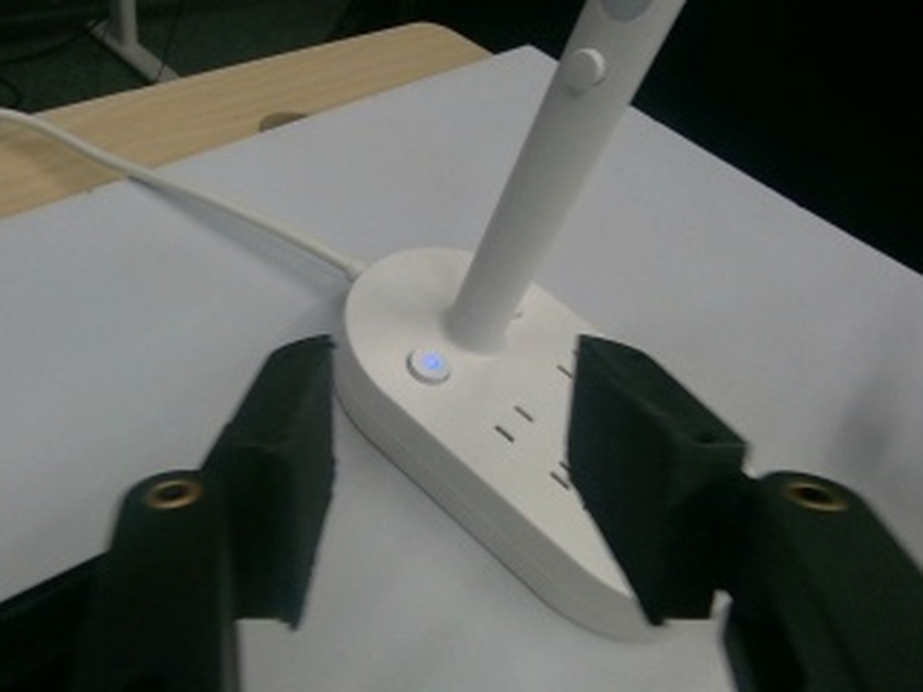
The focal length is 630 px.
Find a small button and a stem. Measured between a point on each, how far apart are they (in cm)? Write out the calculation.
Small button: pixel (431, 361), depth ~ 22.8 cm
Stem: pixel (529, 203), depth ~ 19.1 cm
Gap in the image plane ~ 5.7 cm
Depth gap = 22.8 - 19.1 = 3.7 cm
Straight-line distance = sqrt(gap in the image plane**2 + depth gap**2) = sqrt(5.7**2 + 3.7**2) = 6.8 cm
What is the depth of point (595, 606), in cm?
19.9
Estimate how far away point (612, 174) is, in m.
0.418
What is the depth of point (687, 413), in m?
0.076
